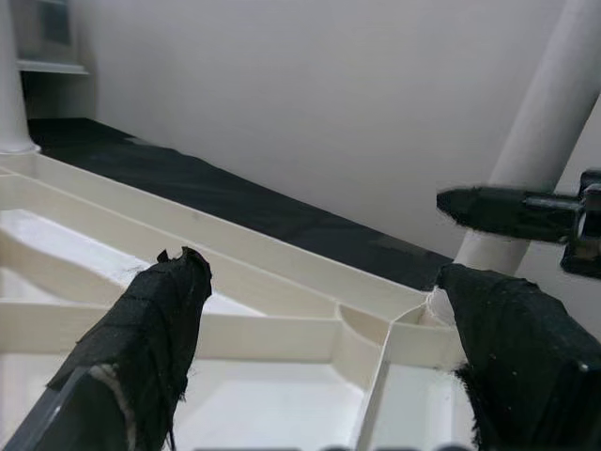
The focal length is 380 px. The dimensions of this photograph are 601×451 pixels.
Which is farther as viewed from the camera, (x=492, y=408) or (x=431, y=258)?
(x=431, y=258)

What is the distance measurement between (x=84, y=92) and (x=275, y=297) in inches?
29.55

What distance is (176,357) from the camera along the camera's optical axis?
76 mm

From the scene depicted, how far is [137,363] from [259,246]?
0.812 feet

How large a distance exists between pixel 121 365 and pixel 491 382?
2.74 inches

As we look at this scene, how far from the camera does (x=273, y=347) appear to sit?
0.23 metres

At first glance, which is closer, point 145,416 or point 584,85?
point 145,416

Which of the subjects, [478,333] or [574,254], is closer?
[478,333]

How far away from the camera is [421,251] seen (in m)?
0.49

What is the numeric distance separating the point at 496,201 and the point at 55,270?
0.28 meters

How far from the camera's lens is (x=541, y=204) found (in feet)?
0.61

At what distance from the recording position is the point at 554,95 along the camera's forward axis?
0.21m

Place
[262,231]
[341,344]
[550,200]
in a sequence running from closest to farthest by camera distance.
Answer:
[550,200]
[341,344]
[262,231]

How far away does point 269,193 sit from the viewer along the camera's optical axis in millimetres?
576

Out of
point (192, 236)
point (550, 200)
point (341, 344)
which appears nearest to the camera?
point (550, 200)

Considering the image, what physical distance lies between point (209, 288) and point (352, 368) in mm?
159

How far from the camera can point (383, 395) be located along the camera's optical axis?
22.1 centimetres

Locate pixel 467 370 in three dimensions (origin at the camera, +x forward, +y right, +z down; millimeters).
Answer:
(84, 36, 32)

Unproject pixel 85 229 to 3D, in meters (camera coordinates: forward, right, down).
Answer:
(0.327, -0.188, 0.004)

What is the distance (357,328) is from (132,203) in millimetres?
236

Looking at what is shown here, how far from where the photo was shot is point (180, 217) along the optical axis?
1.100 feet

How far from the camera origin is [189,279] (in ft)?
0.29

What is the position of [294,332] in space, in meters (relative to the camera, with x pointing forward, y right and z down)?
(0.235, -0.006, 0.066)
